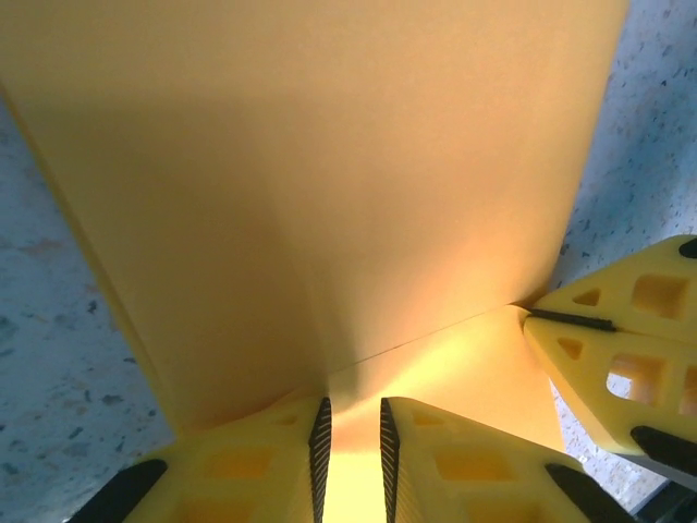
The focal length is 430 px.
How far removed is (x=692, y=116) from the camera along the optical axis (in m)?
0.124

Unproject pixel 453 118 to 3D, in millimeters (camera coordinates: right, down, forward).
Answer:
(19, -26, 78)

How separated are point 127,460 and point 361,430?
2.01 inches

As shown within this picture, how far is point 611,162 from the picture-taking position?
0.368 ft

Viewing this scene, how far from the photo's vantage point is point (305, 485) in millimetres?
65

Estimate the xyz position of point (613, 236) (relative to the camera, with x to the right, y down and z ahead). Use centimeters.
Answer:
(8.1, -0.7, 12.8)

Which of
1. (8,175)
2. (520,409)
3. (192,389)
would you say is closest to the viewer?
(8,175)

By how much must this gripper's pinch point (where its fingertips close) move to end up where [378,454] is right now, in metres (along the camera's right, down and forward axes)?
(0.006, 0.016, 0.016)

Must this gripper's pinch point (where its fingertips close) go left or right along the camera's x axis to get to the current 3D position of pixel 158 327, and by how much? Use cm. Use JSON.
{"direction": "left", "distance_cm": 3.1}

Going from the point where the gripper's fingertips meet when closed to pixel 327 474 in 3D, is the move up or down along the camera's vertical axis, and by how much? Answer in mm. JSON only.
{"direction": "down", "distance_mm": 17}

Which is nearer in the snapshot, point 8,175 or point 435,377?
point 8,175

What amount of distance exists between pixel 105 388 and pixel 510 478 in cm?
6.3

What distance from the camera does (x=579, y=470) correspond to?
6.1 cm

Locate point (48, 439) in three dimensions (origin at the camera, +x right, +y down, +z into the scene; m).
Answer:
(-0.047, 0.028, 0.065)

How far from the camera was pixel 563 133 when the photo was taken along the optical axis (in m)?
0.096

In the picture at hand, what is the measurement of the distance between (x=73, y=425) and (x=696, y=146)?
0.178 meters

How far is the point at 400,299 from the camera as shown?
0.296ft

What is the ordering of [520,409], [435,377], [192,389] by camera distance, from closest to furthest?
[192,389], [435,377], [520,409]

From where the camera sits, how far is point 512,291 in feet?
0.360

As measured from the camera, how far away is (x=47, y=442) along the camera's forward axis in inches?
2.57

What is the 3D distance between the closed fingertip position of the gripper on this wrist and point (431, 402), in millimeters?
27

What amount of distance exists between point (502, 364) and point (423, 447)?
0.196ft

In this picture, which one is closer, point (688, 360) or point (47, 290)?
point (47, 290)

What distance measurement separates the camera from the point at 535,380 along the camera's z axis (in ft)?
0.418

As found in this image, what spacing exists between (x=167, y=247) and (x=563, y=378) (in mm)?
91

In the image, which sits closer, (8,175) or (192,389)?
(8,175)
